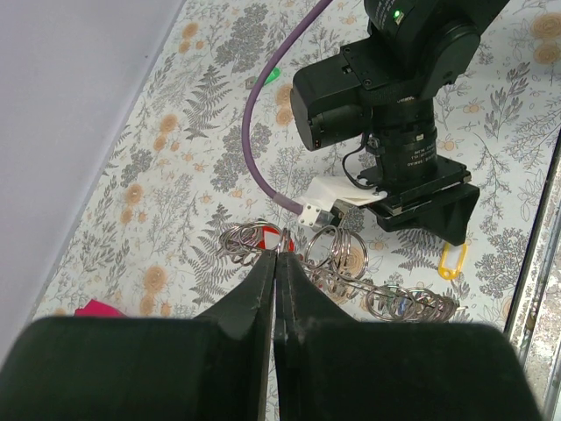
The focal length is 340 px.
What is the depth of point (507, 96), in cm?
42.0
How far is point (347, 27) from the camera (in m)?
0.544
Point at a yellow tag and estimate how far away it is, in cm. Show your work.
Location: (447, 272)
Edges: (442, 258), (463, 263)
Size in the image = √((463 - 442)² + (263 - 258)²) = 22 px
Physical size ≈ 2.3 cm
Distance from the camera = focal length × physical size / size in the image = 340 × 2.3 / 22 = 35.5 cm
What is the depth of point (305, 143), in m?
0.298
